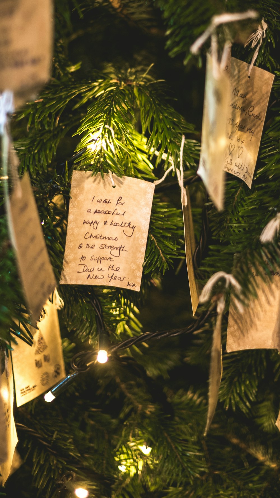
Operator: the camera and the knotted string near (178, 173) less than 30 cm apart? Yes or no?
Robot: No
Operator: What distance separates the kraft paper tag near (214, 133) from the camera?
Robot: 30 cm
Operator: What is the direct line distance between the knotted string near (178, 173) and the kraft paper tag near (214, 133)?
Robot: 10 cm
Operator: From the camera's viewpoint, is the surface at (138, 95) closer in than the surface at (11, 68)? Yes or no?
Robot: No
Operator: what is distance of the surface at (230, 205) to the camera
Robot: 45 cm
